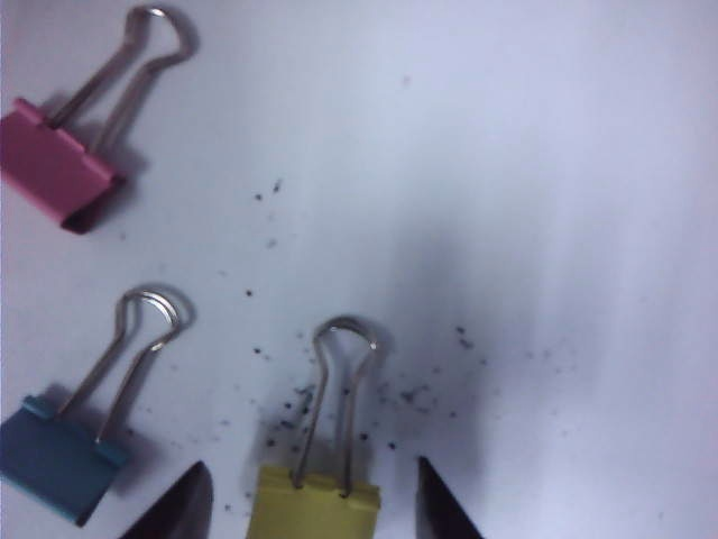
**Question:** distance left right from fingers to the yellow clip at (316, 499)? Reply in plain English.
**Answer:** I'd say 0.1 cm left.

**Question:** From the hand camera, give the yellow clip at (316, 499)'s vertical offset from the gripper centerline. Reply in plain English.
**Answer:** Move 1.4 cm down.

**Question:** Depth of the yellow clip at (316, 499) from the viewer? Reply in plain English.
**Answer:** Its depth is about 10.5 cm.

